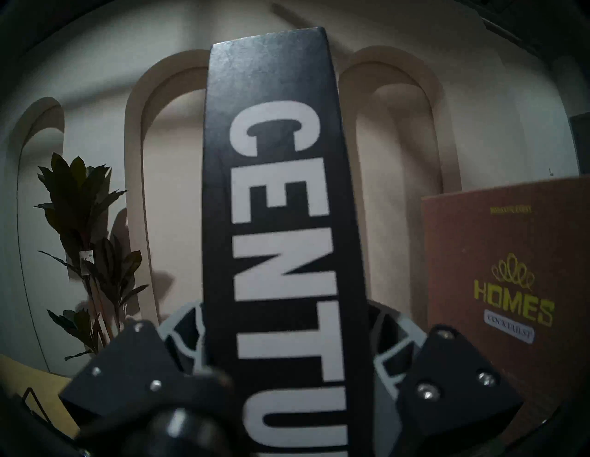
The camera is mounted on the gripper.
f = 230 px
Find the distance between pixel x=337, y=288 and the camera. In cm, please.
7 centimeters

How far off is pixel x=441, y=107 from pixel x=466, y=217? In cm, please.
180 centimeters

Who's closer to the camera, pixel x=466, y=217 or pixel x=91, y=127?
pixel x=466, y=217

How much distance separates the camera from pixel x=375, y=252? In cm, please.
151 centimeters

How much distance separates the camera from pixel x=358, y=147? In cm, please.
150 centimeters

